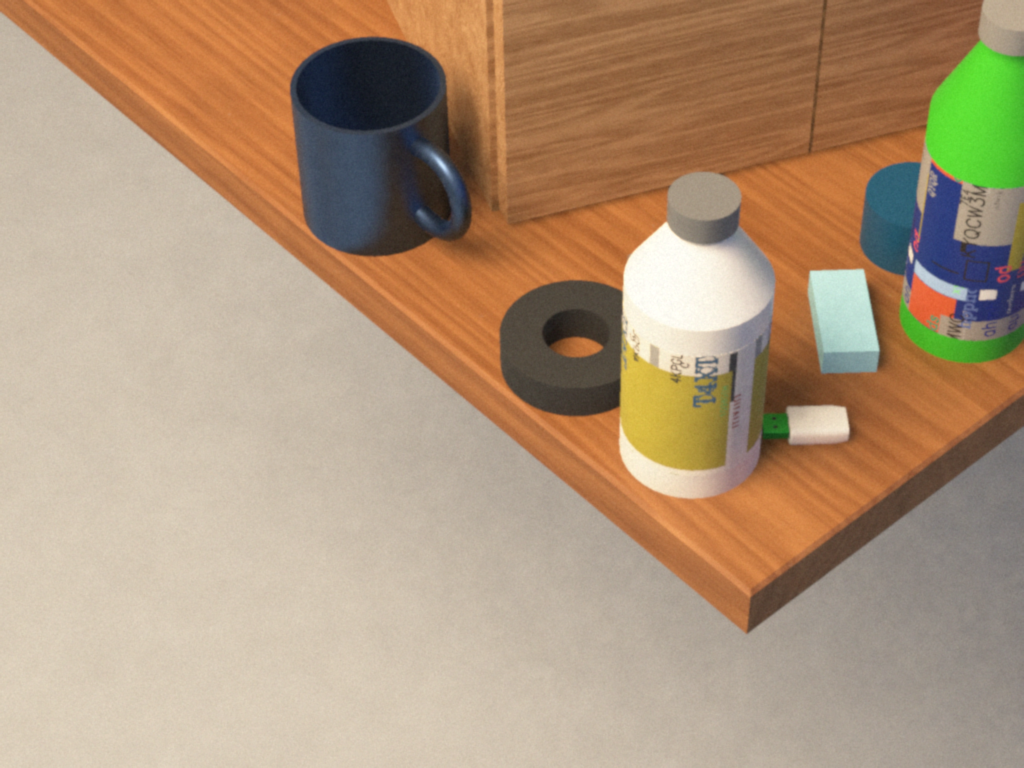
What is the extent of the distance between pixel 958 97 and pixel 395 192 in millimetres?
278

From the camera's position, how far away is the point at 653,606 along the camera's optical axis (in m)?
2.049

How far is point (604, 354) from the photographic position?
3.407 ft

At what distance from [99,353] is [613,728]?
0.692 metres

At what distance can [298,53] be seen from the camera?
1.230 metres

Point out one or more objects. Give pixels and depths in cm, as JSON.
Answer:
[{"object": "mug", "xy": [376, 168], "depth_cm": 107.4}]

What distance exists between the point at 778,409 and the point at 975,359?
0.099m

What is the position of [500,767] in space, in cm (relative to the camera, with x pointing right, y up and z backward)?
(-1.0, -33.0, -193.0)

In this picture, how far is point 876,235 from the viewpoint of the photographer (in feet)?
3.585

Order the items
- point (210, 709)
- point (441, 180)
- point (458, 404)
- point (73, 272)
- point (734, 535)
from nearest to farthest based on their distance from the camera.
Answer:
point (734, 535) → point (441, 180) → point (210, 709) → point (458, 404) → point (73, 272)

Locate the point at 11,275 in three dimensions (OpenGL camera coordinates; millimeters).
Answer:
(-529, 115, -2371)

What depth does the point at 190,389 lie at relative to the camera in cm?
225.1

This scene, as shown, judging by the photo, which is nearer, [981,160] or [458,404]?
[981,160]

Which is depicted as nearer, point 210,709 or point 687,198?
point 687,198

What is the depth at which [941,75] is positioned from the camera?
1153mm

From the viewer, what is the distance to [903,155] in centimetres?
116.2

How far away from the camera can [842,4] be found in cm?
109.7

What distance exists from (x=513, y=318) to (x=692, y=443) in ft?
0.412
